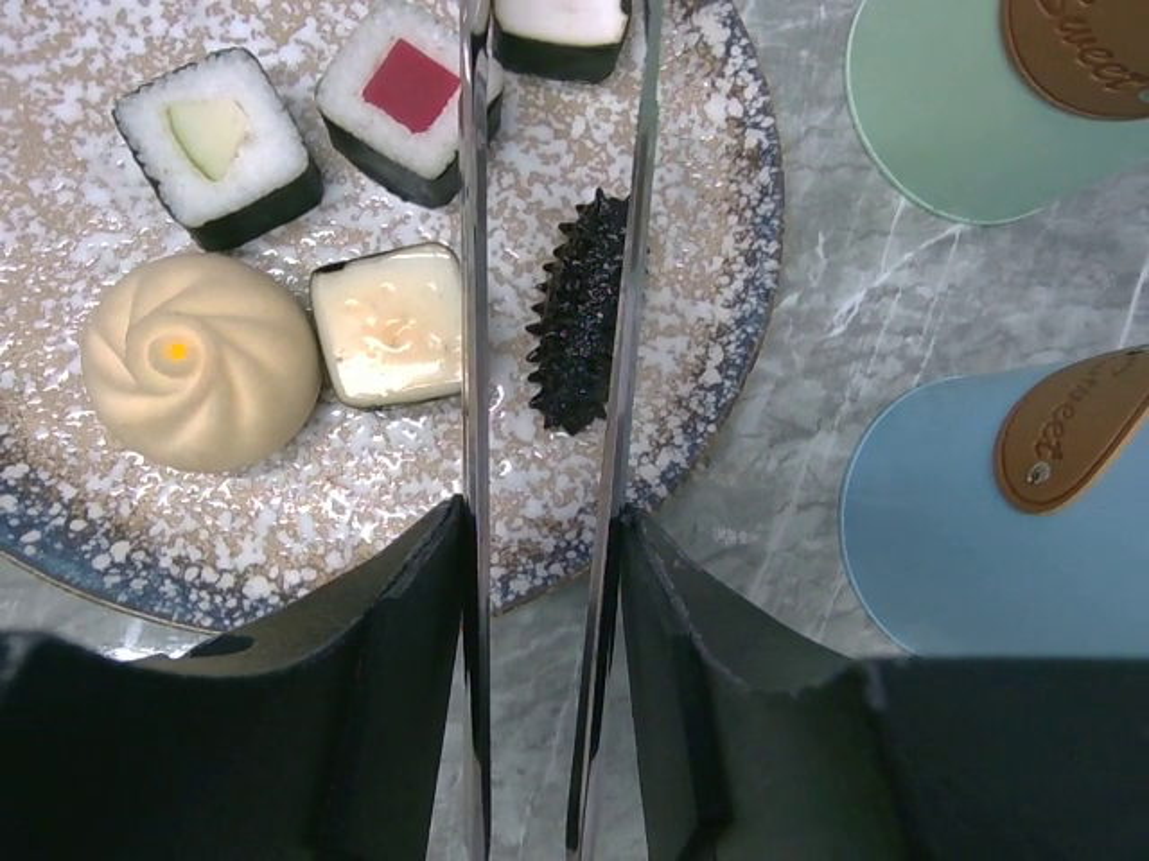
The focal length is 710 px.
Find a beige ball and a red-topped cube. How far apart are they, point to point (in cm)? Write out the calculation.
Beige ball: at (198, 348), depth ≈ 17.0 cm
Red-topped cube: at (408, 88), depth ≈ 19.3 cm
Difference across the image ≈ 8.8 cm
Depth difference = 19.3 - 17.0 = 2.3 cm
Distance = sqrt(difference across the image^2 + depth difference^2) = sqrt(8.8^2 + 2.3^2) = 9.1 cm
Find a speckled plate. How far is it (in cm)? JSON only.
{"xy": [201, 551], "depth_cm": 20.0}
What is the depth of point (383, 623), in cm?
8.5
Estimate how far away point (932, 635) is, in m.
0.21
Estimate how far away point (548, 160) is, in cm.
22.5
